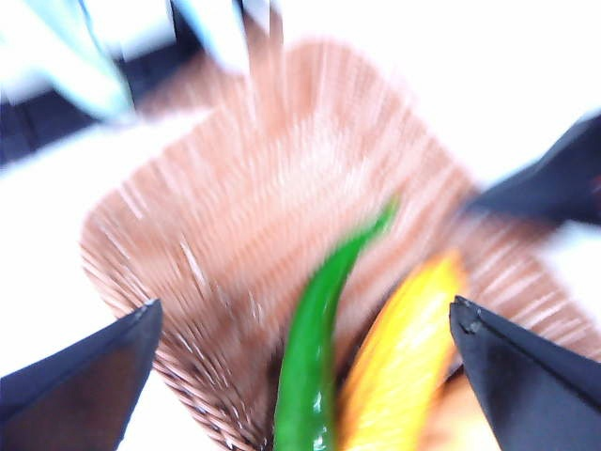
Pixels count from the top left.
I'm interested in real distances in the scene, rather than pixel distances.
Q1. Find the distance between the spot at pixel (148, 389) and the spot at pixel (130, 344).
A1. 0.9 in.

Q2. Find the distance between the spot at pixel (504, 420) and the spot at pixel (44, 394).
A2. 3.2 in.

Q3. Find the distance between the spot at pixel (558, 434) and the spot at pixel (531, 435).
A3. 0.3 in.

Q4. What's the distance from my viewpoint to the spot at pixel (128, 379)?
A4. 3.3 in.

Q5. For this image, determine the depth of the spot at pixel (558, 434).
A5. 2.4 in.

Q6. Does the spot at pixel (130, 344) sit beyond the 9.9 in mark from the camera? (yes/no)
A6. No.

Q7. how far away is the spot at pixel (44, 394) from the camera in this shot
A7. 3.0 in.

